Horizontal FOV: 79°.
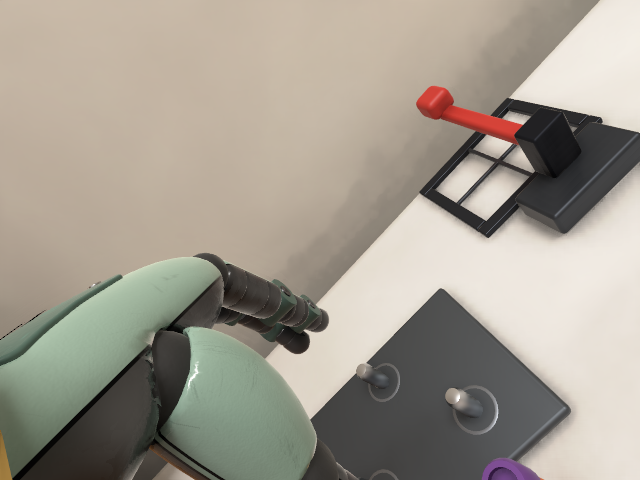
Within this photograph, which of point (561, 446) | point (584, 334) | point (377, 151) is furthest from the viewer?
point (377, 151)

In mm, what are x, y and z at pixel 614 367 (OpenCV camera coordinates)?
(214, 92, 284)

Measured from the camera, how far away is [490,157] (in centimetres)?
46.3

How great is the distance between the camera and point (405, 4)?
514mm

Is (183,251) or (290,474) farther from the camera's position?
(183,251)

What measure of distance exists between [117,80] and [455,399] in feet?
1.56

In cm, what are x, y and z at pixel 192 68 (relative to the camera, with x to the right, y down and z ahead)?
(-15.1, -20.4, 46.5)

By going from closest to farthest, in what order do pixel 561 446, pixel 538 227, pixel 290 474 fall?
pixel 290 474 < pixel 561 446 < pixel 538 227

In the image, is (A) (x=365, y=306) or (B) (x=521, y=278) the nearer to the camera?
(B) (x=521, y=278)

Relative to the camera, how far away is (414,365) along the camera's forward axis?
0.38 meters

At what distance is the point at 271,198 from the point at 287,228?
0.06 metres

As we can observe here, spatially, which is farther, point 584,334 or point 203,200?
point 203,200

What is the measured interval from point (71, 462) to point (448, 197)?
48.1 centimetres

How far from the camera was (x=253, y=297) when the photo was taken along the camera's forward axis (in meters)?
0.13

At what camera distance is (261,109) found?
20.20 inches

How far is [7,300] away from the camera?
515 millimetres

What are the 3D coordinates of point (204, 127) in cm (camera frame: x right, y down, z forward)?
(-14.7, -14.4, 49.9)

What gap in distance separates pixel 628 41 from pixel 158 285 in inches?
21.52

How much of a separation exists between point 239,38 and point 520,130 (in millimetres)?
332

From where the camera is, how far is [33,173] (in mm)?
459

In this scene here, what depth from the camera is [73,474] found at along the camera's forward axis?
5.0 centimetres

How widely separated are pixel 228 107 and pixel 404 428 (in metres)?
0.42

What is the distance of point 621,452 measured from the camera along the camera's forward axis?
25.8 centimetres
